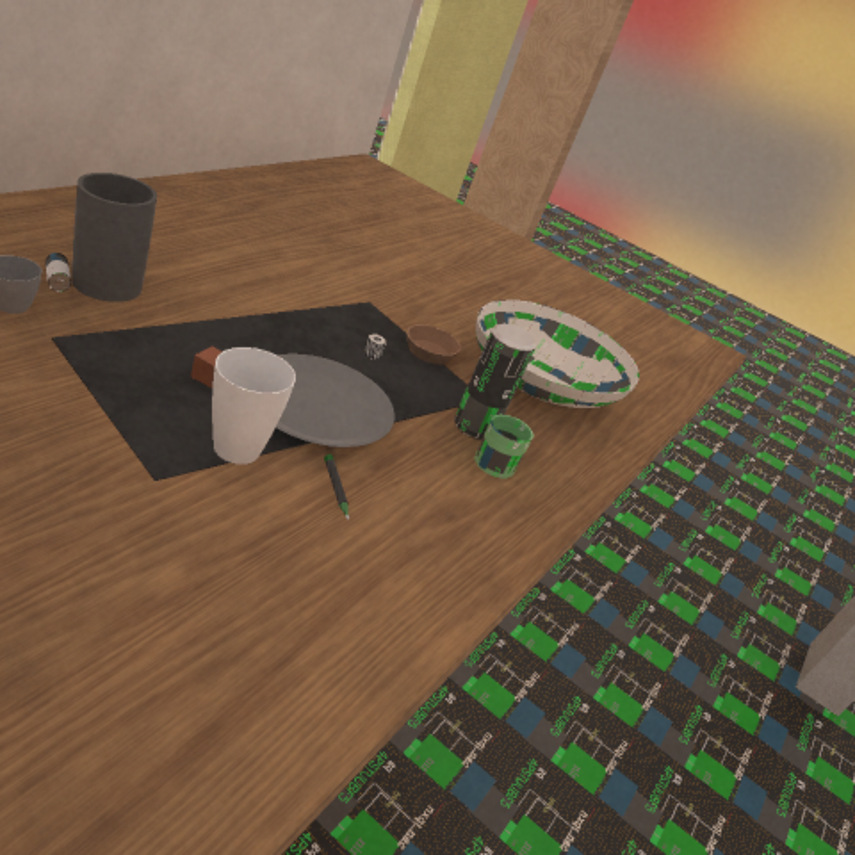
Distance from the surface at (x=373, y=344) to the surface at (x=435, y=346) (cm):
12 cm
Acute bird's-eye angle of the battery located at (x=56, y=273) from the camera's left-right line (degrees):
66 degrees
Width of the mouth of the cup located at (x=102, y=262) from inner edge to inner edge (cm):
8 cm
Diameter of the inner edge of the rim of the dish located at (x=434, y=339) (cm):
7 cm
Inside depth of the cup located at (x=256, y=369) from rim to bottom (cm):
9 cm
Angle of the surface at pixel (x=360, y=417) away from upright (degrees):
90 degrees
